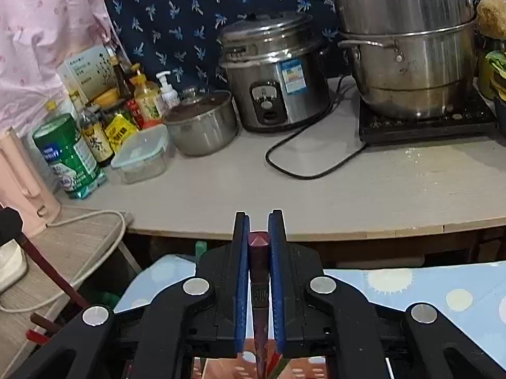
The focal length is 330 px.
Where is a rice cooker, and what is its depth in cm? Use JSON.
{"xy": [271, 59], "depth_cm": 68.9}
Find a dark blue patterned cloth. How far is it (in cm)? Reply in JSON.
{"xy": [169, 14], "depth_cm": 100.5}
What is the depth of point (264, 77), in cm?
70.7
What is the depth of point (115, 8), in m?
1.042
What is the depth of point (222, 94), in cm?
80.2
